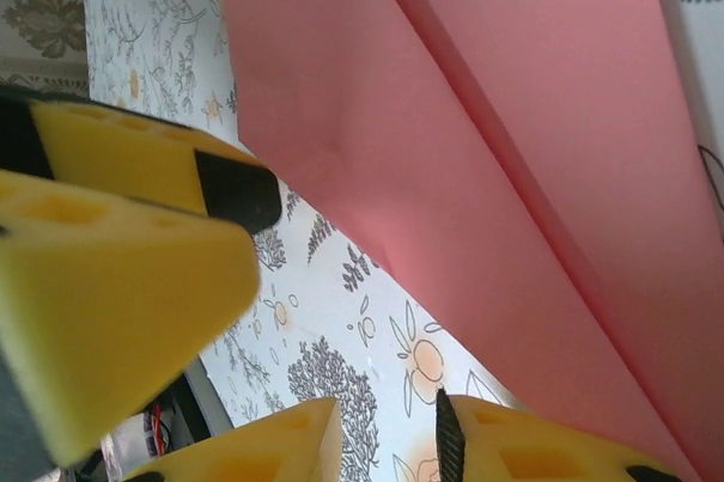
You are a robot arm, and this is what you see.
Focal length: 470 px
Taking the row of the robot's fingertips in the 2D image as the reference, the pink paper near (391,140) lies above it.
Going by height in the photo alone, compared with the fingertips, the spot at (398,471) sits lower.
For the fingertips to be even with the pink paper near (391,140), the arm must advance 3.0cm.
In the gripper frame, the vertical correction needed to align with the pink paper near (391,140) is 4.8cm up.
